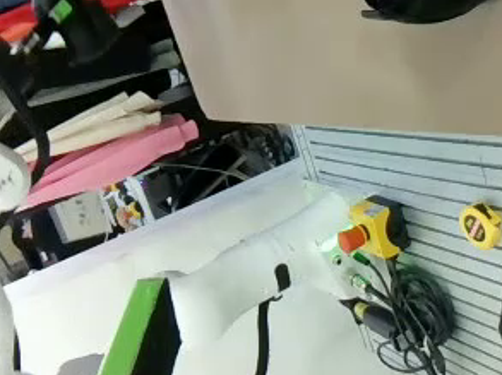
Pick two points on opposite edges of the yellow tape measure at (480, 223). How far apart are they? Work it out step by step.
Physical size ~ 5.9 cm
Edge pixels: (466, 208), (497, 240)
Size in pixels = sqrt((497 - 466)**2 + (240 - 208)**2) = 45 px
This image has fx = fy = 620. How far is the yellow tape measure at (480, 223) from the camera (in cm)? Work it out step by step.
Depth = focal length * physical size / size in pixels = 620 * 5.9 / 45 = 81.3 cm
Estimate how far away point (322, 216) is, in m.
1.08
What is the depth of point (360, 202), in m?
1.01
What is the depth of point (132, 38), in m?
1.96
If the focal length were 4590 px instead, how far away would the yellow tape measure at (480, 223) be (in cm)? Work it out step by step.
Depth = focal length * physical size / size in pixels = 4590 * 5.9 / 45 = 601.8 cm
